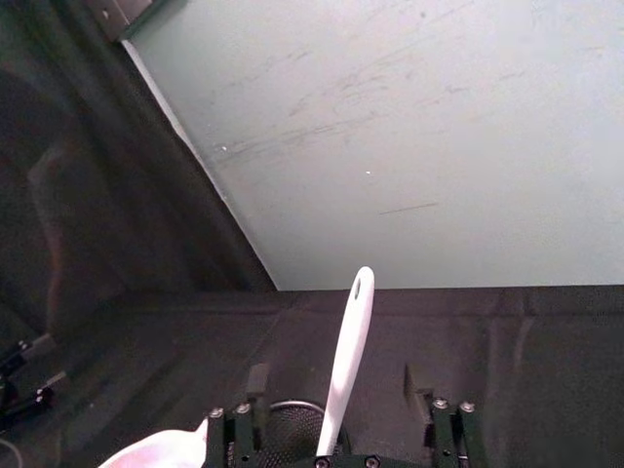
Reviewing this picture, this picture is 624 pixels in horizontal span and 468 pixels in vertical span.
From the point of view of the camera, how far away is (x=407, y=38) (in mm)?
568

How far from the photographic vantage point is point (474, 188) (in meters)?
0.650

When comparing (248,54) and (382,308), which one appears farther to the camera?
(248,54)

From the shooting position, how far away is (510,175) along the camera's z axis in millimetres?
610

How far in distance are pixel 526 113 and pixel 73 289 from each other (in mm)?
944

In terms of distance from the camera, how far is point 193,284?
984 millimetres

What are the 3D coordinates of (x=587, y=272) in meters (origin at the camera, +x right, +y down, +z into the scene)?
(0.465, 0.064, 0.641)

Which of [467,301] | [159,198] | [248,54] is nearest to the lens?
[467,301]

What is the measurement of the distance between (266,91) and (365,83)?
20.3 centimetres

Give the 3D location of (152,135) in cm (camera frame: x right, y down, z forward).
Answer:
(-36.3, -22.7, 87.2)

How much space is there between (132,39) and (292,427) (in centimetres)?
88.6

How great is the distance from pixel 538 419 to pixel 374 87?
52.6cm

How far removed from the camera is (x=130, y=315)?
75.2cm

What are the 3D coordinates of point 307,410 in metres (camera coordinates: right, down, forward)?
(-0.002, 0.103, 0.223)

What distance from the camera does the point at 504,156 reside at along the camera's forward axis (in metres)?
0.597

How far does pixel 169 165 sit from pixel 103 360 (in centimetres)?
45.9

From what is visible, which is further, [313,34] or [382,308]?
[313,34]

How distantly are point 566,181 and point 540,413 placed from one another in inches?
16.99

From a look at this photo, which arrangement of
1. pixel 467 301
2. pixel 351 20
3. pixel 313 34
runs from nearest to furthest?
pixel 467 301
pixel 351 20
pixel 313 34

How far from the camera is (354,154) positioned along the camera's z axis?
0.725 m

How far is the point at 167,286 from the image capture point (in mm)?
957

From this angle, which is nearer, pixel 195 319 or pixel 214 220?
pixel 195 319

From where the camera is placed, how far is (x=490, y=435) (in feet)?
0.895
